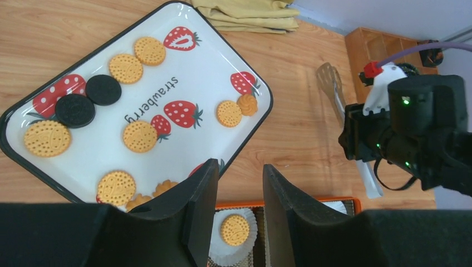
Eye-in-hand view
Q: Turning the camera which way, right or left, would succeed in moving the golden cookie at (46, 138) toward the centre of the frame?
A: left
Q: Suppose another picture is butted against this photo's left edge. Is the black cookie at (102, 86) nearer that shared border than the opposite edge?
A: yes
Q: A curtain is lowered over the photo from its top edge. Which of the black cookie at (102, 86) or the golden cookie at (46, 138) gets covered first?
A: the black cookie
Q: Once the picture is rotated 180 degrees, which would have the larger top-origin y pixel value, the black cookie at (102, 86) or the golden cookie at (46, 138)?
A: the black cookie
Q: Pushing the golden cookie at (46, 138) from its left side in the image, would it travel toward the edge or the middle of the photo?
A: the middle
